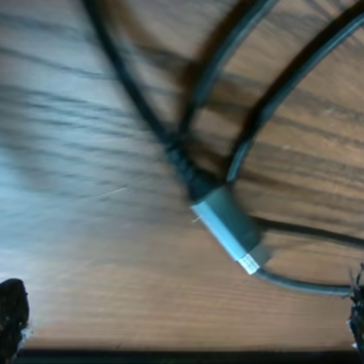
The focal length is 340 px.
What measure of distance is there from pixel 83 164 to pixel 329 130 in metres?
0.083

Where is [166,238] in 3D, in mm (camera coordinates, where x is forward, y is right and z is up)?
(140, -7, -23)

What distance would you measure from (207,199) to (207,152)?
0.71 inches

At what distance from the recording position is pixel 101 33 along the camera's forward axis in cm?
8.0

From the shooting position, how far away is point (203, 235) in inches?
5.66

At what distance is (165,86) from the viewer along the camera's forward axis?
0.092 m

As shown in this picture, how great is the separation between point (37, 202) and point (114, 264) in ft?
0.158

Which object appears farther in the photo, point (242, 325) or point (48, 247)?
point (242, 325)

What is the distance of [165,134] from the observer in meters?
0.103

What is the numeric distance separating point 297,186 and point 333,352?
0.855 ft

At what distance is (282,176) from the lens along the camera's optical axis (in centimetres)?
12.7

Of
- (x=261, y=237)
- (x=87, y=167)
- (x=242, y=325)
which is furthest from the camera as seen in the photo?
(x=242, y=325)

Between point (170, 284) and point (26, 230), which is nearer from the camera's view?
point (26, 230)

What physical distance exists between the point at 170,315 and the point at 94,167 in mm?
118

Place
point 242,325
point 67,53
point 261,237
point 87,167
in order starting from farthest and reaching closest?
point 242,325 → point 261,237 → point 87,167 → point 67,53

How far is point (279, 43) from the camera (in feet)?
0.293

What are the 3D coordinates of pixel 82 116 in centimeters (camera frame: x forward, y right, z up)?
(9.4, -2.8, 1.8)

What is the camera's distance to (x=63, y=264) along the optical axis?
0.139m

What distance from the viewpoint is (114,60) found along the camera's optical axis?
0.277 ft

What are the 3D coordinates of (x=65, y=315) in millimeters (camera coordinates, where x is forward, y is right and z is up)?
(168, -58, -67)

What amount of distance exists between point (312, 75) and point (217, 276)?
4.31 inches

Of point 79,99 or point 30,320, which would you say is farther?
point 30,320

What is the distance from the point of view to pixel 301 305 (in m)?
0.217
